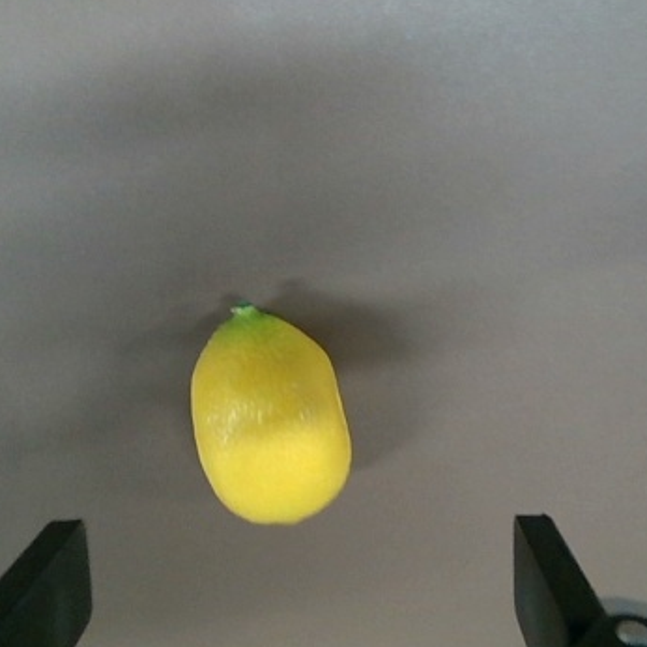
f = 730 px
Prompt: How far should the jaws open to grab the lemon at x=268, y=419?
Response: approximately 58 millimeters

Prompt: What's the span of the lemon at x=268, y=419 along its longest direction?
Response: approximately 88 millimeters

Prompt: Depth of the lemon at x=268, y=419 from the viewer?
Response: approximately 266 millimeters

